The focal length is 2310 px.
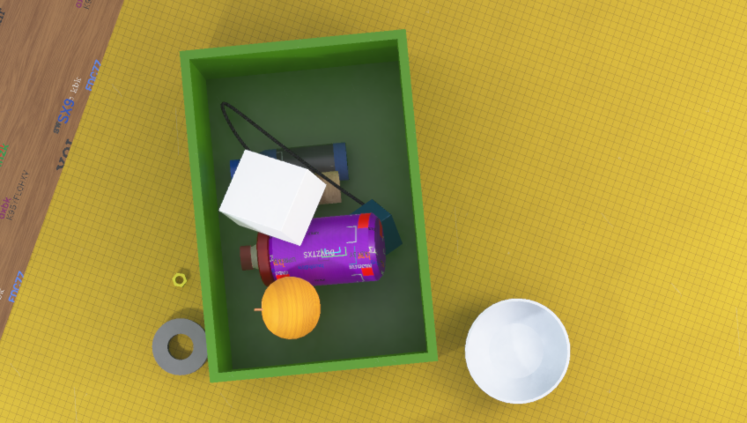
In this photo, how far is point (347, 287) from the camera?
2.843 metres

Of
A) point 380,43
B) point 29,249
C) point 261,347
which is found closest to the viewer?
point 380,43

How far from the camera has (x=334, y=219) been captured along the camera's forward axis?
267.4 cm

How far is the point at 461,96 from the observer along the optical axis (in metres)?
2.856

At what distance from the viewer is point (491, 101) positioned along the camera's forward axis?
2855 mm

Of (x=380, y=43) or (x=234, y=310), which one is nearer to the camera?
(x=380, y=43)

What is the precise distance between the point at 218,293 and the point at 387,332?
9.02 inches

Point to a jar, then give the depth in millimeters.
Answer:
(327, 252), 2654 millimeters

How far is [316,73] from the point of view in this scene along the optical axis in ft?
9.372

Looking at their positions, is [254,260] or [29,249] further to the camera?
[29,249]

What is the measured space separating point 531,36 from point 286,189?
0.424m

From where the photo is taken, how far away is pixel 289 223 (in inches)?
103.06

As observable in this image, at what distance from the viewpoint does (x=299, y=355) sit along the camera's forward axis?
2.839 metres

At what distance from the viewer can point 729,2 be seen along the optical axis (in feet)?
9.372

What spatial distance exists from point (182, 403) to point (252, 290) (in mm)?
163

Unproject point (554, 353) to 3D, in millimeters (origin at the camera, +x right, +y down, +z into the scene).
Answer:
(221, 174, 2822)

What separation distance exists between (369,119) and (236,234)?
21.7cm

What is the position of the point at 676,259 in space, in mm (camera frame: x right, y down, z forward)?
(372, 59, 2841)
